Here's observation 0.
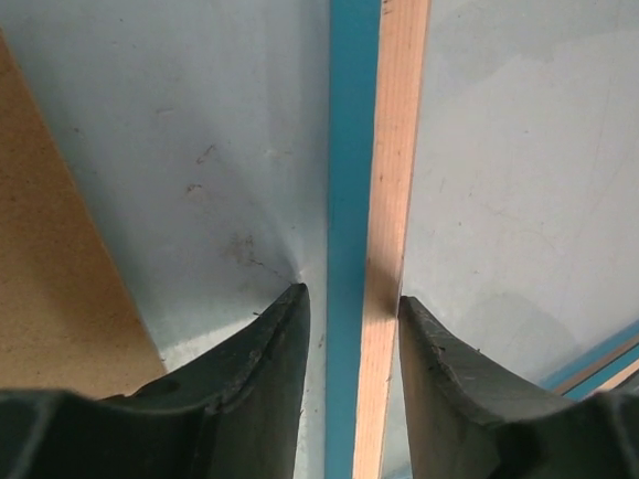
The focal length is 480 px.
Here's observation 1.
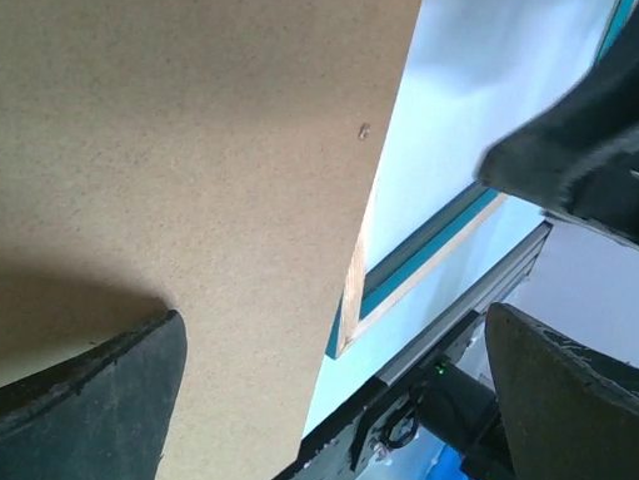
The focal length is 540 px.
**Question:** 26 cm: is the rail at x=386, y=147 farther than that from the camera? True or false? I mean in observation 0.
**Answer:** false

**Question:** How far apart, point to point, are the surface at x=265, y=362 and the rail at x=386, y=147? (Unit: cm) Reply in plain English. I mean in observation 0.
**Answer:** Looks like 7.0 cm.

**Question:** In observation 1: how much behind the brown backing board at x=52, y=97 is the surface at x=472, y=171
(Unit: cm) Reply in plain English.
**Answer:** That's about 23.8 cm.

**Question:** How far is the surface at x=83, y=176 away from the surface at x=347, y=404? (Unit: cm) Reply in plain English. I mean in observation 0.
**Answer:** approx 12.3 cm

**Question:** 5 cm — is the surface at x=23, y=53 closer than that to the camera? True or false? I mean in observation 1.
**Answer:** false

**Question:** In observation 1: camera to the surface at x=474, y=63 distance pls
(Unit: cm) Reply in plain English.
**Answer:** Somewhere near 26.0 cm.

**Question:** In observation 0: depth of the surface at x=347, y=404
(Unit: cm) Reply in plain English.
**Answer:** About 17.9 cm.

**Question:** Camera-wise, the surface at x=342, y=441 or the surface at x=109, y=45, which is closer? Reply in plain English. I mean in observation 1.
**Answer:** It looks like the surface at x=109, y=45 is nearer.

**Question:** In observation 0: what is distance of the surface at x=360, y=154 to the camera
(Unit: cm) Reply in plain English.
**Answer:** It's about 13.1 cm away.

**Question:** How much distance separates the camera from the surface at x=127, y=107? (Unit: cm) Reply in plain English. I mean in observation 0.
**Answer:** I'd say 10.3 cm.

